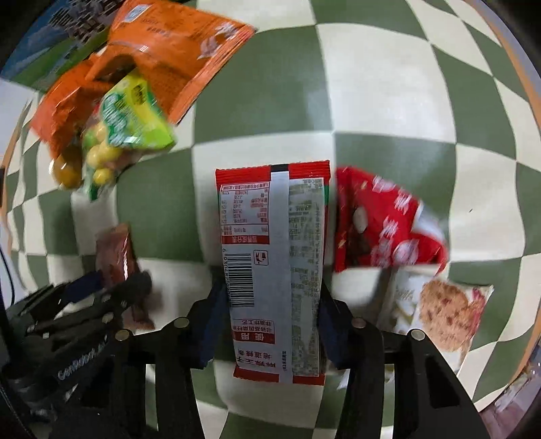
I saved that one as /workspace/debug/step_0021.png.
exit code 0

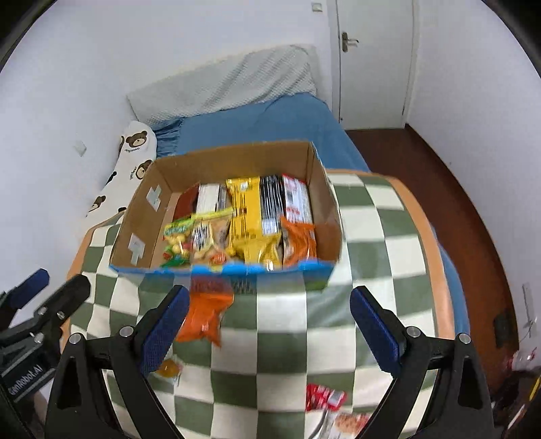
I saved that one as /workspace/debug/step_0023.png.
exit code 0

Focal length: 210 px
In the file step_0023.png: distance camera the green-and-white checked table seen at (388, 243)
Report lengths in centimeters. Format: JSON {"result_cm": 33.1}
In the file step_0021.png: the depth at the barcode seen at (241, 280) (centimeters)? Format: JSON {"result_cm": 10.4}
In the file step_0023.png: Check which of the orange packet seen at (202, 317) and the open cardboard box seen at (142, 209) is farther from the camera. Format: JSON {"result": "open cardboard box"}
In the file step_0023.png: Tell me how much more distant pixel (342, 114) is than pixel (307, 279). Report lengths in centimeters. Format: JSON {"result_cm": 135.6}
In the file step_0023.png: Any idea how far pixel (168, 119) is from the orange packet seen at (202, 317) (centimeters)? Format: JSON {"result_cm": 163.5}
